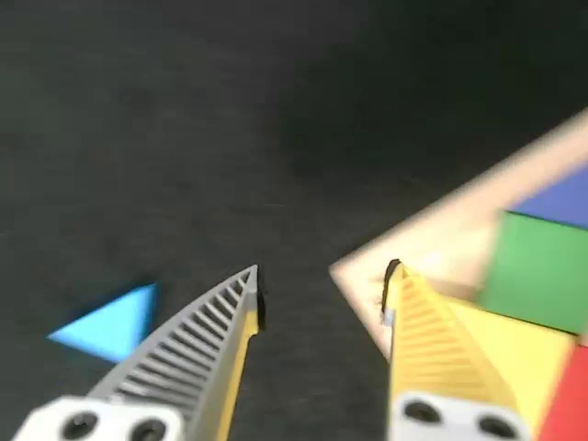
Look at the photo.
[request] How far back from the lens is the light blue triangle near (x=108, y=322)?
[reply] approximately 16.9 cm
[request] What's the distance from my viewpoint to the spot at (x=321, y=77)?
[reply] approximately 14.6 cm
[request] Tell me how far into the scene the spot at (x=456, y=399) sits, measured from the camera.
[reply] approximately 7.5 cm
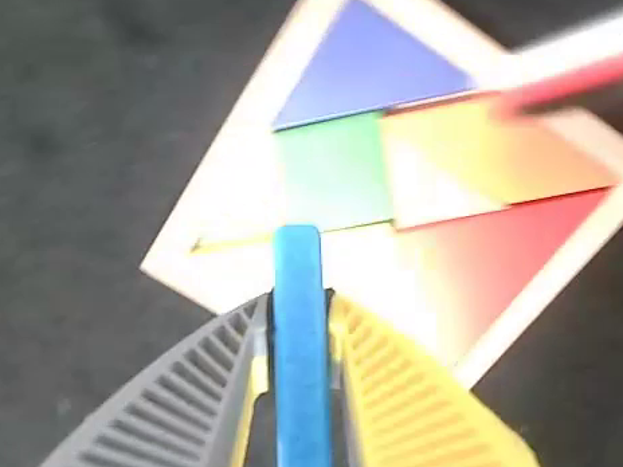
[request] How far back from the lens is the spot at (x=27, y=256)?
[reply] approximately 21.9 cm
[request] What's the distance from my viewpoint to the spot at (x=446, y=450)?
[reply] approximately 8.7 cm
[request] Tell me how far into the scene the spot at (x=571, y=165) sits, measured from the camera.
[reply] approximately 18.9 cm
